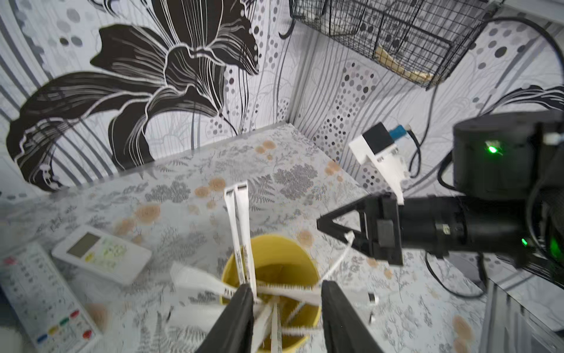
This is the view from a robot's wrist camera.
move needed by the fingertips to reach the long white remote at (57, 324), gripper frame
(Unit: cm) Answer: left 29.3, down 18.4, forward 8.6
find the forward offset of the yellow cup from the fingertips along the approach axis
(Unit: cm) Leave out the unit. Answer: 14.3
